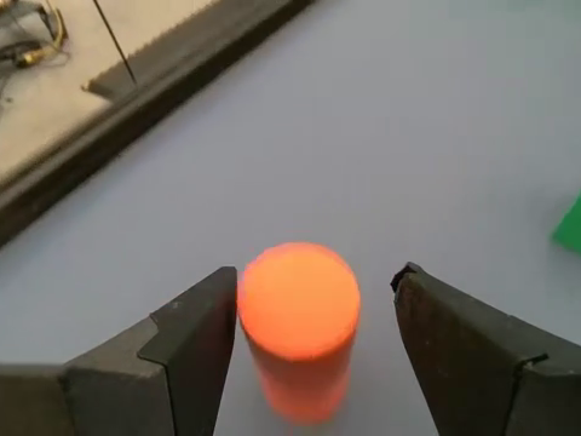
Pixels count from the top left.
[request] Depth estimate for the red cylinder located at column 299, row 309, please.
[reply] It's roughly 96 mm from the lens.
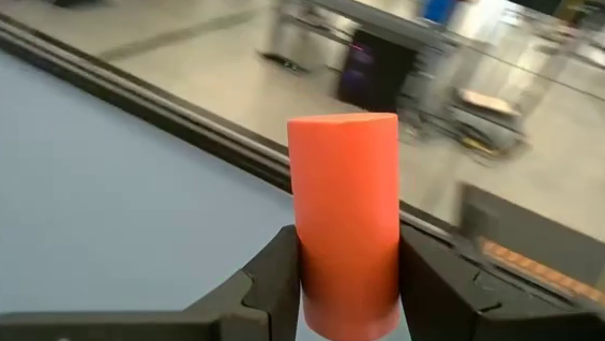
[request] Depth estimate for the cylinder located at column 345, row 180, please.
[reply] It's roughly 85 mm from the lens.
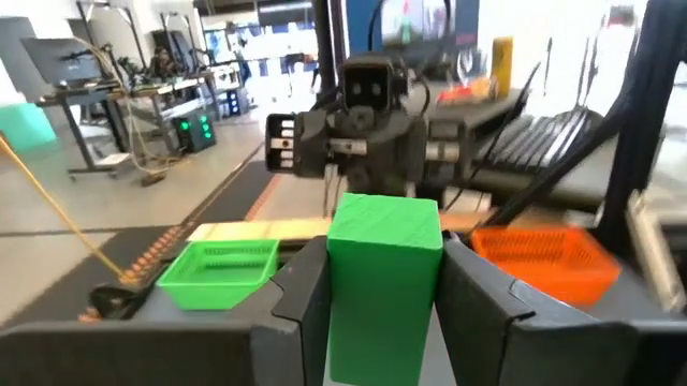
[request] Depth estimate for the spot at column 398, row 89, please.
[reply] It's roughly 328 mm from the lens.
